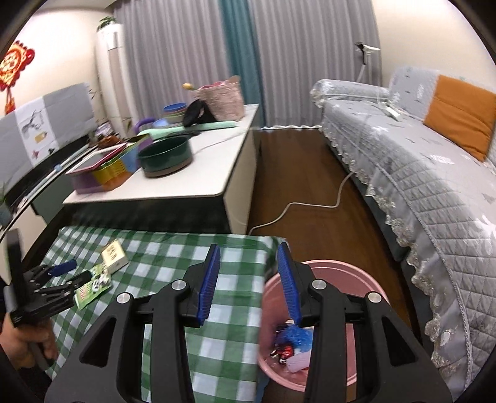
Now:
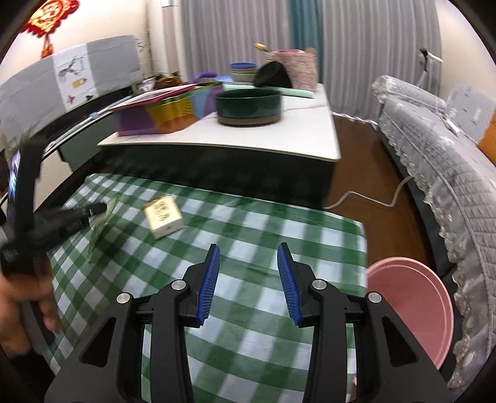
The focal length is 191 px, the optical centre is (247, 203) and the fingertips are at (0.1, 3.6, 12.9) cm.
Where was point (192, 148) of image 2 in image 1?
[127, 202]
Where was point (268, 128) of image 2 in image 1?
[183, 172]
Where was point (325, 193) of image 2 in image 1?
[229, 218]
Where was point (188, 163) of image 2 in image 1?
[130, 211]
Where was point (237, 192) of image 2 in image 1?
[164, 229]
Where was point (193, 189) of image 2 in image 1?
[134, 232]
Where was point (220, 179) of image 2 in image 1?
[153, 221]
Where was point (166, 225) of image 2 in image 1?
[116, 262]
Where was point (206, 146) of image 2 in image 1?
[134, 200]
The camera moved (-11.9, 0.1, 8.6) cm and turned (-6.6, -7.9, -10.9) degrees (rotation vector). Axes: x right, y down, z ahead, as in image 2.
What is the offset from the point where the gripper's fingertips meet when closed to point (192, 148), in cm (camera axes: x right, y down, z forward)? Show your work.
Same point in image 1: (127, 202)
Lens distortion: too large to triangulate
Depth by eye ~ 30.5 cm
Right of the camera ~ -9.5 cm
Down from the camera ~ -9.5 cm
Offset = (right, down, depth) - fingertips = (-9.5, -9.5, 30.5) - (0.1, 3.6, 12.9) = (-9.6, -13.1, 17.6) cm
Between the fingers? no
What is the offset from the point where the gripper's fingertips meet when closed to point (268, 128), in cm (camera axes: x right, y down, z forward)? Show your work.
Same point in image 1: (183, 172)
Lens distortion: too large to triangulate
Depth by eye ~ 32.4 cm
Right of the camera ~ 3.8 cm
Down from the camera ~ -13.5 cm
Offset = (right, down, depth) - fingertips = (3.8, -13.5, 32.4) - (0.1, 3.6, 12.9) = (3.7, -17.1, 19.5) cm
Between the fingers? no
